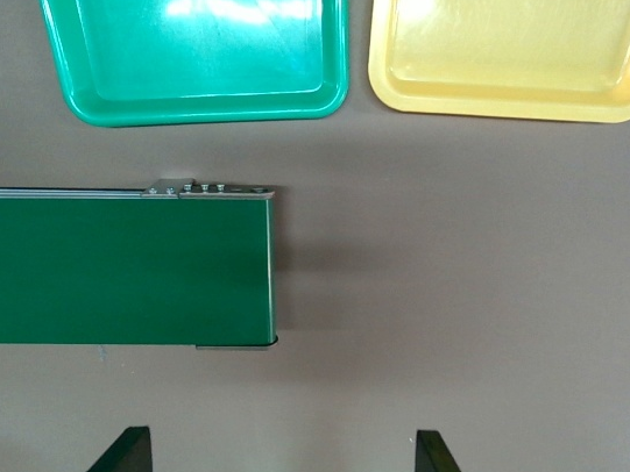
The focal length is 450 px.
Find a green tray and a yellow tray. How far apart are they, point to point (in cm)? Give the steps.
Green tray: pixel (192, 56), depth ≈ 40.4 cm
Yellow tray: pixel (524, 56), depth ≈ 40.7 cm
Offset in the image plane ≈ 30.1 cm
Depth offset = 40.7 − 40.4 = 0.3 cm
Total distance = √(offset in the image plane² + depth offset²) = √(30.1² + 0.3²) = 30.1 cm
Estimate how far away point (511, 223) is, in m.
0.475
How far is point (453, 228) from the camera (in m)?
0.476
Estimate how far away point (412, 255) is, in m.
0.488
